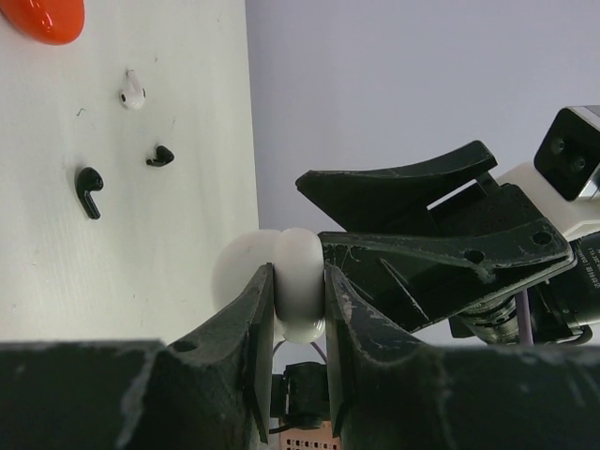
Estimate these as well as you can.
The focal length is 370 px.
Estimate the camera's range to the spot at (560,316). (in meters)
Maybe 0.250 meters.
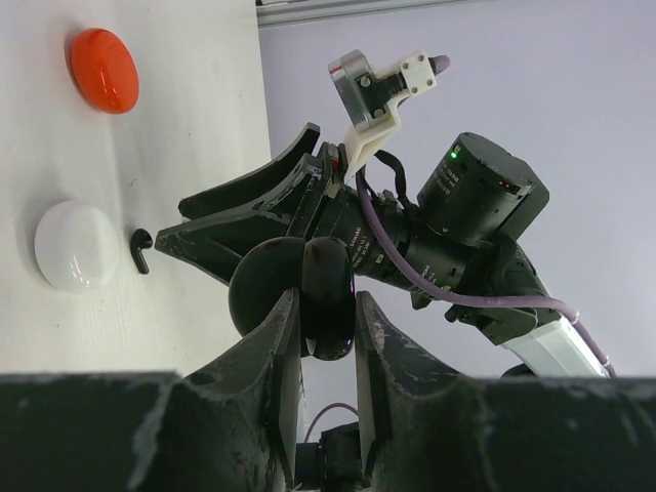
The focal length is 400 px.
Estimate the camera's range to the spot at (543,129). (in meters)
Maybe 0.793 meters.
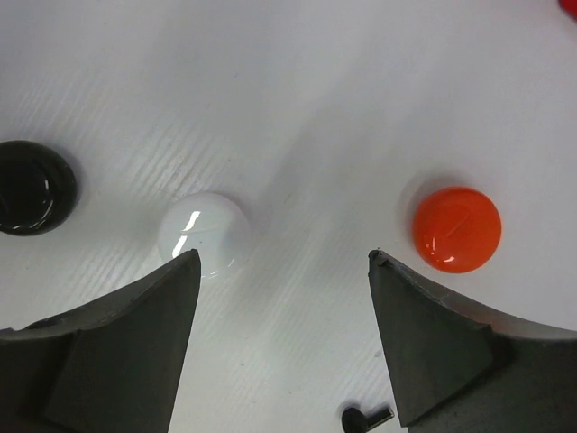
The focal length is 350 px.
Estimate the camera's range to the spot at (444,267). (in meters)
Maybe 0.195 meters.
